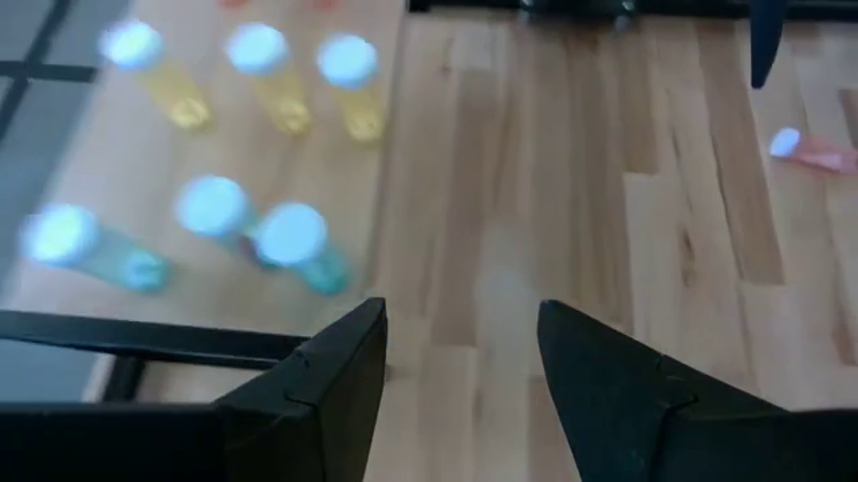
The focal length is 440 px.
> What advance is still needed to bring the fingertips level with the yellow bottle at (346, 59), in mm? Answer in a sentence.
In the gripper's forward direction, the gap from the tips to the yellow bottle at (346, 59) measures 125 mm.
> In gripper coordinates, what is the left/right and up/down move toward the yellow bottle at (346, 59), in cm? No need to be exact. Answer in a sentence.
To line the gripper up with the yellow bottle at (346, 59) in its own frame, it should move 5 cm left and 7 cm up.
